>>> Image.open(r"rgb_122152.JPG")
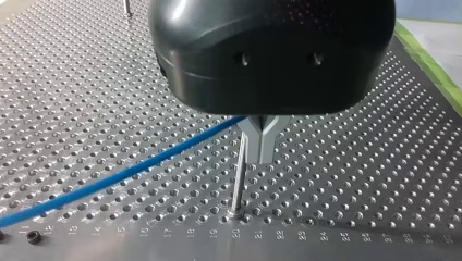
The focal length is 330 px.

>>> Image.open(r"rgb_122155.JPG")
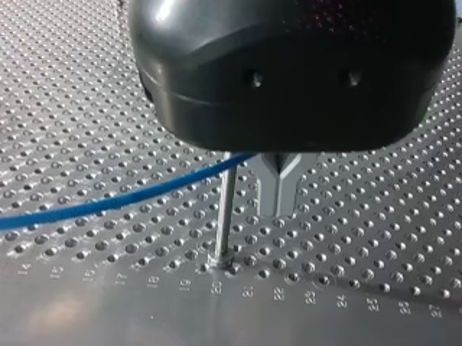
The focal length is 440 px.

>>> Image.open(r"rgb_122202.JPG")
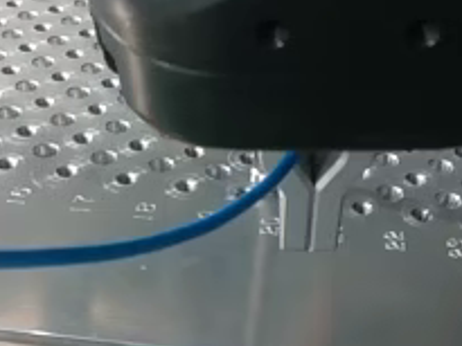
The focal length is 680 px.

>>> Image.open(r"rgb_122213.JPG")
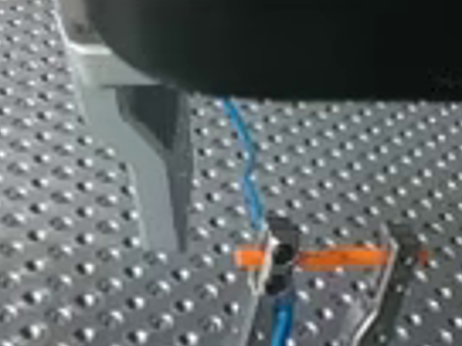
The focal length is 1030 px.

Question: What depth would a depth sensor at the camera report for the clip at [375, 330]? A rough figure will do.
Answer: The camera is 20 cm from the clip at [375, 330].

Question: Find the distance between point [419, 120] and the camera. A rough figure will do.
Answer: The camera is 60 cm from point [419, 120].

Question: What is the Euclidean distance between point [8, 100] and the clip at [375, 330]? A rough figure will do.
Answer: The distance is about 37 cm.

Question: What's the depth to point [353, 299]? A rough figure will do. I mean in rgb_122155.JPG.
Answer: Point [353, 299] sits about 28 cm away.

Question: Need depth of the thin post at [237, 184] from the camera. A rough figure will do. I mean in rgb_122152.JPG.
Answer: It's roughly 29 cm from the lens.

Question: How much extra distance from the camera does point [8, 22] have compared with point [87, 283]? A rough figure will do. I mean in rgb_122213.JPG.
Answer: About 18 cm further away.

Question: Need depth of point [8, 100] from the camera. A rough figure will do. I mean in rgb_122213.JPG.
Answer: Depth: 53 cm.

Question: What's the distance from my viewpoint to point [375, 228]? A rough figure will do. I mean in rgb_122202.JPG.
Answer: 22 cm or so.

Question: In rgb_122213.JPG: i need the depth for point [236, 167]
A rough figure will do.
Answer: About 52 cm from the camera.

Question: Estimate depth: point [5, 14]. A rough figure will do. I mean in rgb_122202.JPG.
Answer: It's roughly 32 cm from the lens.

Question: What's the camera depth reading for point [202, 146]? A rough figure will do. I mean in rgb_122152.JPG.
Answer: Roughly 38 cm.

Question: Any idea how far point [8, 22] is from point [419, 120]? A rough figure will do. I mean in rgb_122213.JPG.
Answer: It's about 24 cm.

